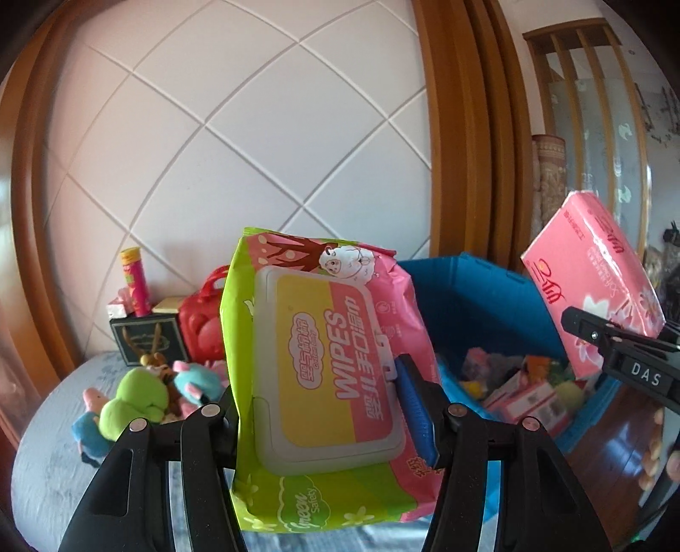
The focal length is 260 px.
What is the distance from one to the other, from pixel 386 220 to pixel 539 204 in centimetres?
76.7

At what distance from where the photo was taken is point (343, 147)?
753 millimetres

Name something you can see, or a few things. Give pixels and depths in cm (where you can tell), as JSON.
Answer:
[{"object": "bed", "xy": [47, 446]}, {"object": "blue bin", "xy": [480, 293], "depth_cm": 63.2}]

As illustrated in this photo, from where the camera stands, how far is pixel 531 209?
0.83 m

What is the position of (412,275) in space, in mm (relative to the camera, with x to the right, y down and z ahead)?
(208, -40, 686)

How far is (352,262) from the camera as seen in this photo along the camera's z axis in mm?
148

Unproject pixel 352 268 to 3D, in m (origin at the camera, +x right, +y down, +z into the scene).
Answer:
(0.010, -0.012, 0.147)

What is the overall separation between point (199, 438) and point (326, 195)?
0.81 meters

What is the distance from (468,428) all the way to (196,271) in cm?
86.7

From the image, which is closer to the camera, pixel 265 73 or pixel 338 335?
pixel 338 335

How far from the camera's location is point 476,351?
600 millimetres

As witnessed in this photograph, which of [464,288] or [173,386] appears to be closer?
[173,386]

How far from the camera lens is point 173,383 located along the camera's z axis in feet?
1.69

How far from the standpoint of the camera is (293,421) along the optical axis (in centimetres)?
8.1

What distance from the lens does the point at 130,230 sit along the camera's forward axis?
659 mm

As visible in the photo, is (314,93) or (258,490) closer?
(258,490)

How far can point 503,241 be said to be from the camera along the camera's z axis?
0.85m

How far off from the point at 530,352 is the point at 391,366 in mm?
556
